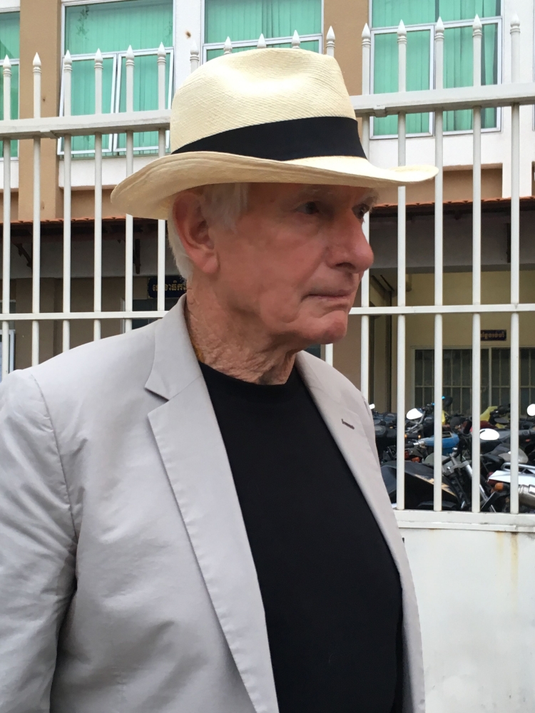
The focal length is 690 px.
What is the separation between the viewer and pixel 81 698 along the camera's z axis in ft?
3.66

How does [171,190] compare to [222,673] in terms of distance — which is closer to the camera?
[222,673]

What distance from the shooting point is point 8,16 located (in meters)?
9.21

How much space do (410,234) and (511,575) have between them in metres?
4.44

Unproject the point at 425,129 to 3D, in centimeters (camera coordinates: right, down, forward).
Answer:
(173, -248, 758)

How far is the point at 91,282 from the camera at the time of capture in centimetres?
824

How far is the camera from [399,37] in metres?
2.89

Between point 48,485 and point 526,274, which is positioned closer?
point 48,485

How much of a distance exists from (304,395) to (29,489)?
62 centimetres

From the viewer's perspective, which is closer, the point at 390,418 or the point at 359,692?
the point at 359,692

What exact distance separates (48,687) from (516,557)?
2210 millimetres

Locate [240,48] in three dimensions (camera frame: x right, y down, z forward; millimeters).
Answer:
(-326, -3662, 8227)

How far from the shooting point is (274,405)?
135cm

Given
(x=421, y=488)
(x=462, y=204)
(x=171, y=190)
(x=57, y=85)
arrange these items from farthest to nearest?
(x=57, y=85)
(x=462, y=204)
(x=421, y=488)
(x=171, y=190)

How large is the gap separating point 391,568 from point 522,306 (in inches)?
70.1

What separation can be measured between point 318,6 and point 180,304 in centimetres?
826

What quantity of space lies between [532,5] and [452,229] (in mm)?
3233

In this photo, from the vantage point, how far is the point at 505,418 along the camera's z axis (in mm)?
6902

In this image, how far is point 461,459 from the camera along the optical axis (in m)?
5.12

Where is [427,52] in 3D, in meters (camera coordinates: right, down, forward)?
(1.81, -3.45, 7.85)

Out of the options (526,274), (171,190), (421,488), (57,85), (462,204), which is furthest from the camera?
(526,274)

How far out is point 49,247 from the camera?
743 cm

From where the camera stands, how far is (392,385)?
38.2 ft
